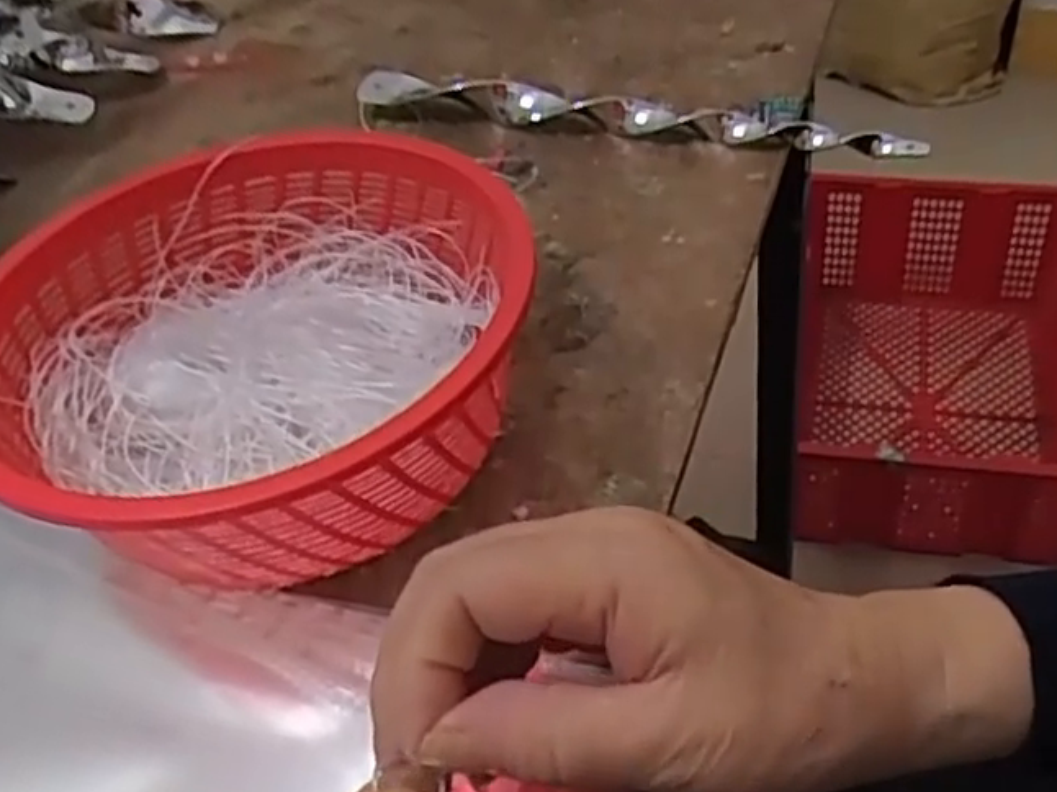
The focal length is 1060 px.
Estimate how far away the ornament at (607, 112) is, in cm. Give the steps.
Edge pixels: (357, 101), (928, 144)
Physical span: about 28.3 cm
Span in the image = sqrt((928 - 357)^2 + (144 - 101)^2) = 573 px
Distance = focal length * physical span / span in the image = 1060 * 28.3 / 573 = 52.4 cm
